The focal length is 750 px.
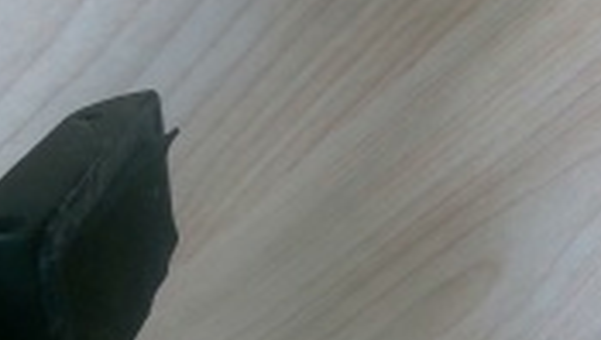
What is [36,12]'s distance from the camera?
7.18 inches

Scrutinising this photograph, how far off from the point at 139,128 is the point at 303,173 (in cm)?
7.8

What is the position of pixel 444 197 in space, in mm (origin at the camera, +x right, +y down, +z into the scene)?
(34, 6, 171)

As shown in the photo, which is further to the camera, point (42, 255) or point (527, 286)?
point (527, 286)

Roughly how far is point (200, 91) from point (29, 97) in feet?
0.133

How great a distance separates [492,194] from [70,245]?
0.376 feet

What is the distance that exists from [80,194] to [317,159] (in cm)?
9.6

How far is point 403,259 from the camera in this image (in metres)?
0.171

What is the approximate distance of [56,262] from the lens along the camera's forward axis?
2.98 inches

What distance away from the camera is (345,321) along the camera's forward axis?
0.172 metres

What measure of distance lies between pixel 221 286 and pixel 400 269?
0.041 meters

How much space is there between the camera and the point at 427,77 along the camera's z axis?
0.568 ft

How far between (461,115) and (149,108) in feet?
0.291

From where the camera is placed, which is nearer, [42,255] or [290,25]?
[42,255]

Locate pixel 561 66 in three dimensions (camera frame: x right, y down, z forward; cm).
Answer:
(6.2, -2.4, 17.0)

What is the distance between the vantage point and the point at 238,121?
177 mm

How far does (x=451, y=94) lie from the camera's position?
6.79 inches

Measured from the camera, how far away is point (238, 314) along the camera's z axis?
0.571ft

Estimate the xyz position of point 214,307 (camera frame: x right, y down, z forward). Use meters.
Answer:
(-0.019, 0.032, 0.175)

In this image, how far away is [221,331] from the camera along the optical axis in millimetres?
174
